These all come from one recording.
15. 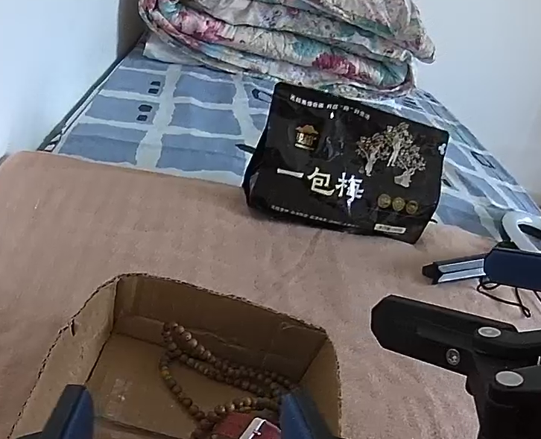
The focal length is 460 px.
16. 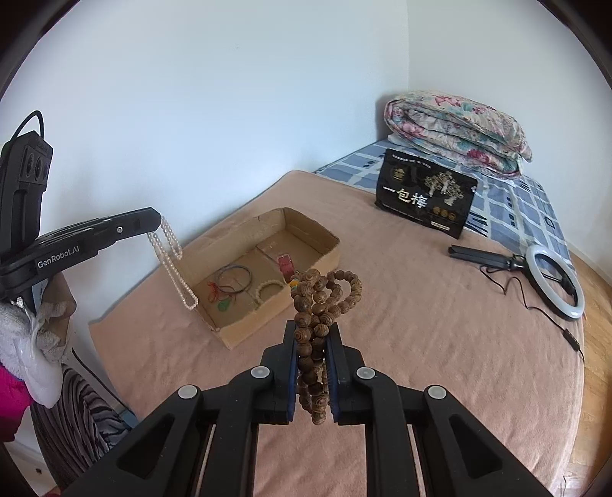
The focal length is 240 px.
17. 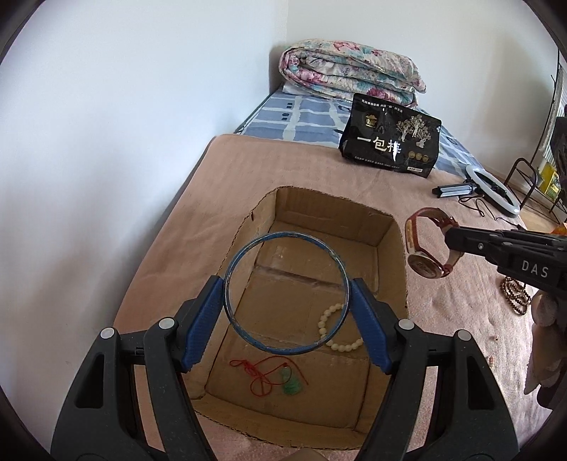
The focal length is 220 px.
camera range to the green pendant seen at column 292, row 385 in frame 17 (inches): 6.5
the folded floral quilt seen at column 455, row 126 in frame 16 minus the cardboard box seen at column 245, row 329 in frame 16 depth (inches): 17.4
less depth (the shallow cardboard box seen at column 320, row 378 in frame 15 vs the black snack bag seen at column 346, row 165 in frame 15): shallow cardboard box
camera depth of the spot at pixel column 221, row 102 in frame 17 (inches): 18.3
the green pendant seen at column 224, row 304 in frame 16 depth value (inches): 15.1
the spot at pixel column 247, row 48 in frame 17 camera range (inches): 20.4
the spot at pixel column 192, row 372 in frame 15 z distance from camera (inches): 12.7
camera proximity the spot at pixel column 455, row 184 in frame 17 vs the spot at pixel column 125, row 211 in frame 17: spot at pixel column 125, row 211 in frame 17
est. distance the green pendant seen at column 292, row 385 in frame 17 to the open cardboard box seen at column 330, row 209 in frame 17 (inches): 8.3
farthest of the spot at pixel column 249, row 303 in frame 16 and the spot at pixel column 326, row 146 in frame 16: spot at pixel column 326, row 146 in frame 16
